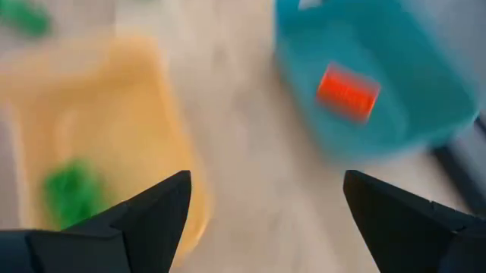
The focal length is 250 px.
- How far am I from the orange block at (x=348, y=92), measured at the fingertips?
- about 212 mm
